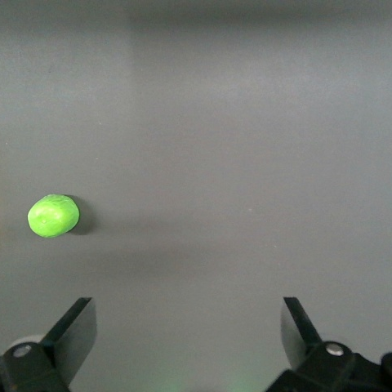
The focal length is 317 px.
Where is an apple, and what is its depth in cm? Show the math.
Location: (54, 216)
Opposite edges: (43, 196), (62, 234)
Size in pixels = √((62 - 43)² + (234 - 196)²) = 42 px
Physical size ≈ 7.2 cm
Distance from the camera = focal length · physical size / size in pixels = 317 · 7.2 / 42 = 54.3 cm
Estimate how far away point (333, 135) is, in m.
0.550
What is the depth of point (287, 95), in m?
0.537
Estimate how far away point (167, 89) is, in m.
0.537
